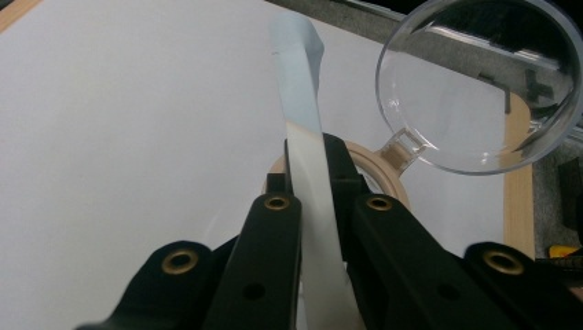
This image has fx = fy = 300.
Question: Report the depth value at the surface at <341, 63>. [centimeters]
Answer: 32.5 centimeters.

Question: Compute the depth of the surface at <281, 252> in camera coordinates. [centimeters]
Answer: Depth: 6.1 centimeters.

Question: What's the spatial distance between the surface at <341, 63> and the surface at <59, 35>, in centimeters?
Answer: roughly 28.6 centimeters

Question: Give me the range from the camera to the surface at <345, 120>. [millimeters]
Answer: About 292 millimeters.

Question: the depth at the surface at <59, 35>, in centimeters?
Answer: 29.2 centimeters from the camera.

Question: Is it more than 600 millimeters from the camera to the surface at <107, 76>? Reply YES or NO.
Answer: NO

